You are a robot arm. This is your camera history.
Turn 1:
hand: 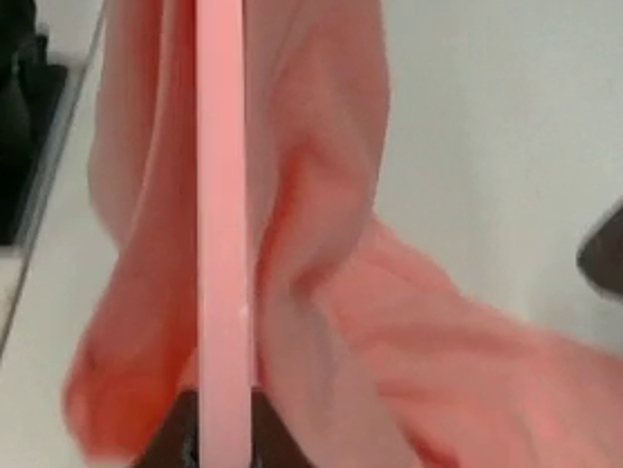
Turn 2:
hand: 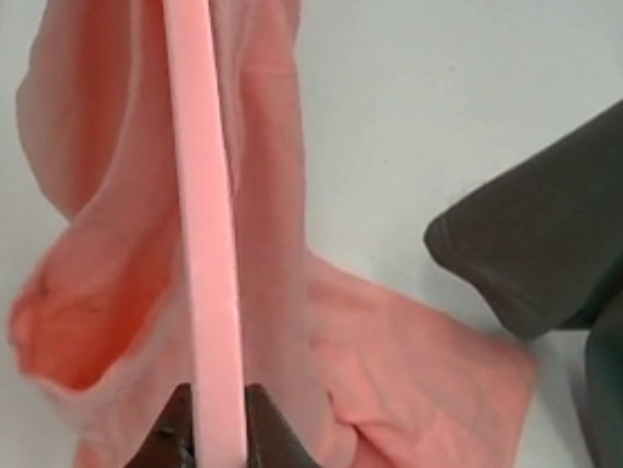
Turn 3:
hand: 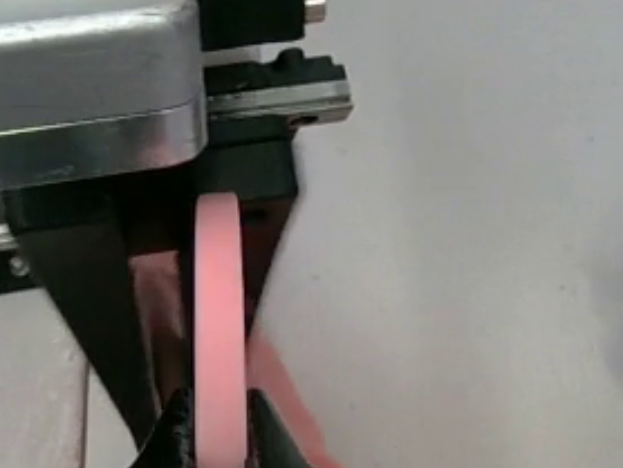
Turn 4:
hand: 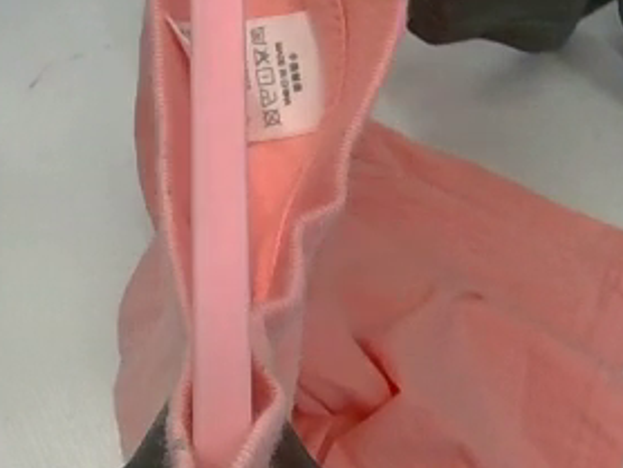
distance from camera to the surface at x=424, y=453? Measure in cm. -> about 44.3 cm
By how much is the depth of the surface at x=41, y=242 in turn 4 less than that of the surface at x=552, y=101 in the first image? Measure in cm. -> 11.2 cm
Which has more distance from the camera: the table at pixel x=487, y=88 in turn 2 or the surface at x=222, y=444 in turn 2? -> the table at pixel x=487, y=88 in turn 2
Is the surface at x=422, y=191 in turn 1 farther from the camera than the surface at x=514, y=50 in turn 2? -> no
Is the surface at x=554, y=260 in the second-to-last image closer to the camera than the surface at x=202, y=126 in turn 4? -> no
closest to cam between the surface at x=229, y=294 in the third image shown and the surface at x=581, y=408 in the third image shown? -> the surface at x=229, y=294 in the third image shown
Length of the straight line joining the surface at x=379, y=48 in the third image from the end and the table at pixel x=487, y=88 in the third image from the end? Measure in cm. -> about 9.2 cm
